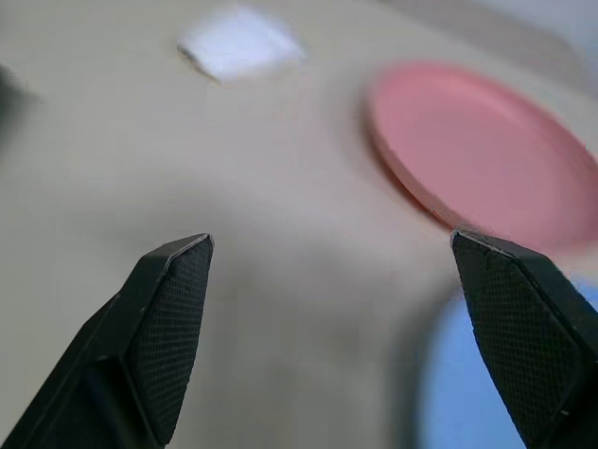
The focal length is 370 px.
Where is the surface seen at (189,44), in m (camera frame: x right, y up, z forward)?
(-0.082, 0.136, 0.278)

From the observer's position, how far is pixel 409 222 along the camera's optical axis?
235mm

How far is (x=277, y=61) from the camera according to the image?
30.9 cm

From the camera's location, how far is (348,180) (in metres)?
0.24

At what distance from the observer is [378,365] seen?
16.8 cm

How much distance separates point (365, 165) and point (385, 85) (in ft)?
0.30

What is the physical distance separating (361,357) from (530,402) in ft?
0.34

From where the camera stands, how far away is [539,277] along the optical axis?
0.230 ft

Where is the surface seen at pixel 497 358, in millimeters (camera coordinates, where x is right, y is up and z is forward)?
(42, -29, 79)

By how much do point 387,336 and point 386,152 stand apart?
0.396 feet

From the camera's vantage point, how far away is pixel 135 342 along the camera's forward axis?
60 millimetres

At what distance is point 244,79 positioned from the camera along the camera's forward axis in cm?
28.2

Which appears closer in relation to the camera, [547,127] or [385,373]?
[385,373]

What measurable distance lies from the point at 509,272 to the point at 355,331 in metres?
0.11

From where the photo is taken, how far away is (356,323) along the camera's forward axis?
0.588ft

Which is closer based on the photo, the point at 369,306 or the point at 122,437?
the point at 122,437

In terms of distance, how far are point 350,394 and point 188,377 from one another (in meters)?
0.09

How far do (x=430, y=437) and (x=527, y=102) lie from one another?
33.3cm

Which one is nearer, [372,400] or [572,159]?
[372,400]

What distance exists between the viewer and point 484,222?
0.24 meters

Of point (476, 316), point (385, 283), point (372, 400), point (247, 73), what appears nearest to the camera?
point (476, 316)

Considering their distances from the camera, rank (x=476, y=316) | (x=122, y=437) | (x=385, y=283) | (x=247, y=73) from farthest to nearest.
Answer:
(x=247, y=73), (x=385, y=283), (x=476, y=316), (x=122, y=437)

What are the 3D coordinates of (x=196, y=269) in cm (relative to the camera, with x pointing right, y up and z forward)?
(-2.4, -1.1, 8.9)
